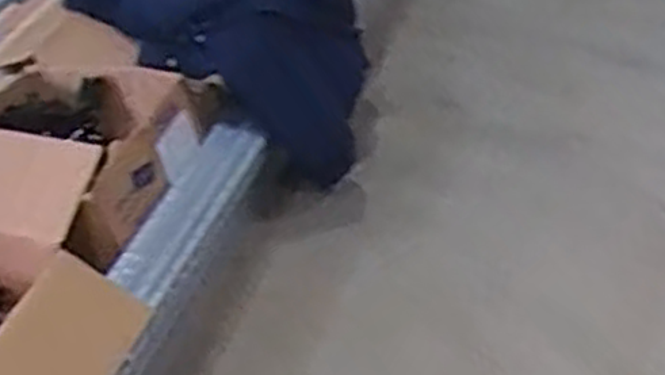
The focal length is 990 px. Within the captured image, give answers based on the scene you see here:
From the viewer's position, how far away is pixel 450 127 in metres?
1.759

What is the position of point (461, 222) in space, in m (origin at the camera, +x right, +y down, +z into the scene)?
(0.201, 0.055, 1.560)

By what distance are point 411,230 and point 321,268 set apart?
7.19 inches

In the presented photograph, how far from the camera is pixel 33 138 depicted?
4.251ft

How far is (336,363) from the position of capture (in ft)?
4.460

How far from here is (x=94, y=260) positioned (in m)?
1.216

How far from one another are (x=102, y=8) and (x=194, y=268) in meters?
0.640

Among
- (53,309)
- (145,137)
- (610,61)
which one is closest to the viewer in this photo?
(53,309)

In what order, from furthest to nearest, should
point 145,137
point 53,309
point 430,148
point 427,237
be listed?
1. point 430,148
2. point 427,237
3. point 145,137
4. point 53,309

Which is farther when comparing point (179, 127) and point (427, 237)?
point (427, 237)

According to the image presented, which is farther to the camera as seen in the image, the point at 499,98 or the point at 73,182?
the point at 499,98

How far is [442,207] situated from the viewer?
5.202 feet

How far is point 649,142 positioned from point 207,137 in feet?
2.450

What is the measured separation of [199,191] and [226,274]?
0.403 feet

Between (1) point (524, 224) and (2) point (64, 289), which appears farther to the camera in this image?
(1) point (524, 224)

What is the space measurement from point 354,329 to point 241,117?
419 mm

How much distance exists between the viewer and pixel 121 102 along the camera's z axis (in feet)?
4.940

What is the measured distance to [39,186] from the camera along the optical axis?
4.165 feet

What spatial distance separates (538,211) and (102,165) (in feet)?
2.257

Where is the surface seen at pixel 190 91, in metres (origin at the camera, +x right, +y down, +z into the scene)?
(-0.220, -0.149, 1.532)

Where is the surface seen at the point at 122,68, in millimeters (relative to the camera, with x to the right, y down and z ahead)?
(-325, -184, 1529)

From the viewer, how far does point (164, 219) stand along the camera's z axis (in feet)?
4.331

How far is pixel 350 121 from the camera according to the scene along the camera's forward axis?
172.4 cm
